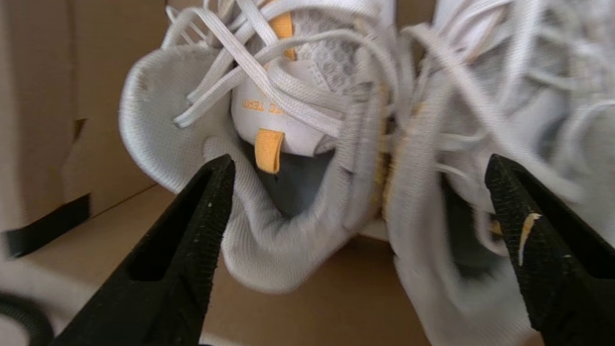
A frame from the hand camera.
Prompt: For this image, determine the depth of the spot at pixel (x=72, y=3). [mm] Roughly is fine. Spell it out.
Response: one hundred ninety-one millimetres

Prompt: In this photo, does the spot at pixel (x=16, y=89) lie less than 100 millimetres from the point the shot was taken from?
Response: no

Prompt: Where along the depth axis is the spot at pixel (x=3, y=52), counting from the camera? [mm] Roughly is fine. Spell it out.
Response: one hundred sixty-nine millimetres

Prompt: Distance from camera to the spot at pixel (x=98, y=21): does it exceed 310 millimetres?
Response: no

